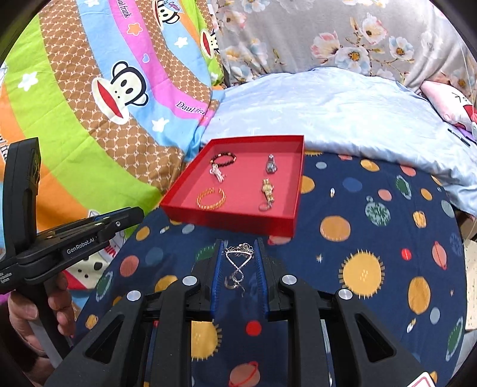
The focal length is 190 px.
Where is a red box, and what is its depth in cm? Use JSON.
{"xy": [239, 214], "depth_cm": 26.2}
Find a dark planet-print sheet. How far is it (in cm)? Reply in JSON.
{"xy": [378, 230], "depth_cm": 23.1}
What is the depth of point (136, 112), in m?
0.443
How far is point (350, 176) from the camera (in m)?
0.329
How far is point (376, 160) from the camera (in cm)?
33.8
